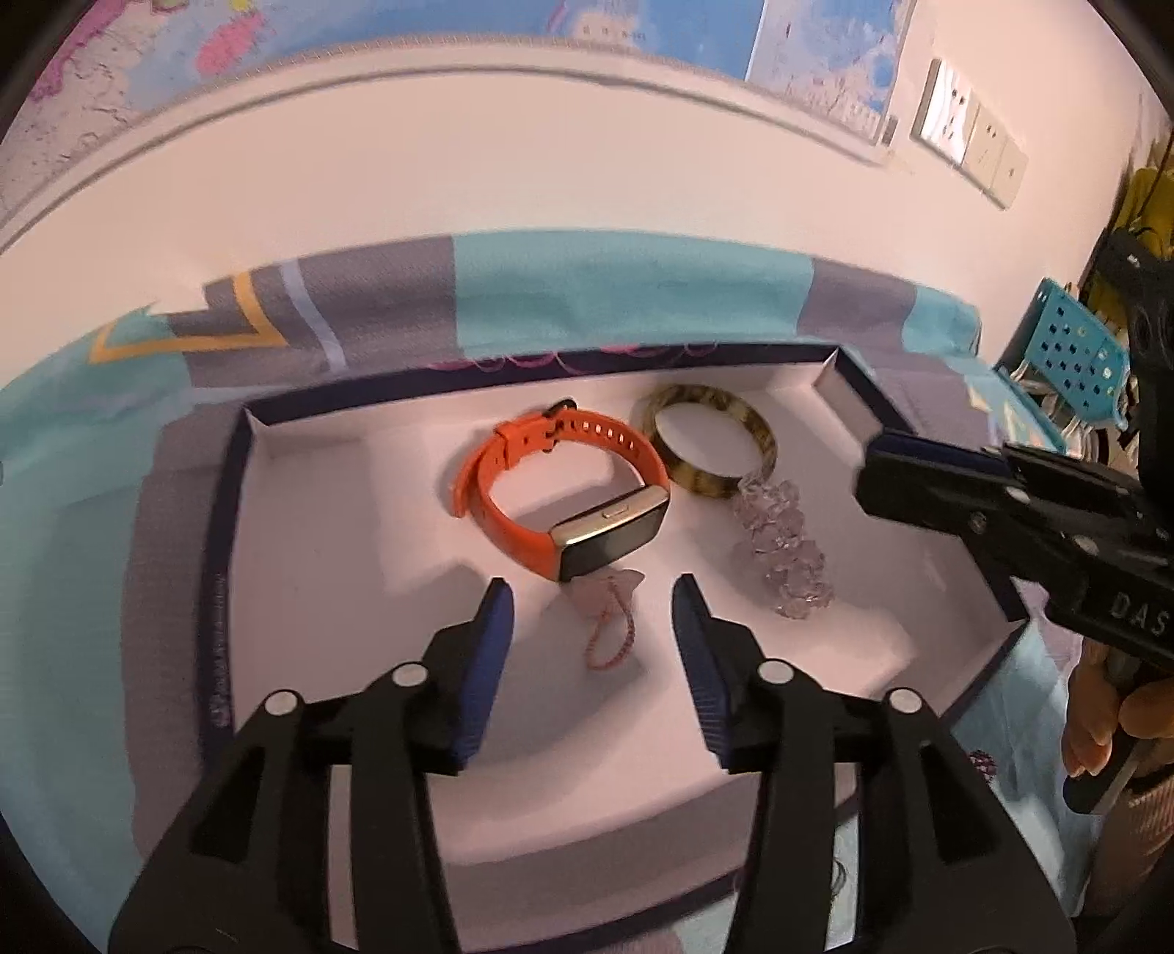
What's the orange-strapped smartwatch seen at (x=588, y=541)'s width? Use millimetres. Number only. 65
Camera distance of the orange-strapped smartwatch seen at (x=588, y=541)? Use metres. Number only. 0.132
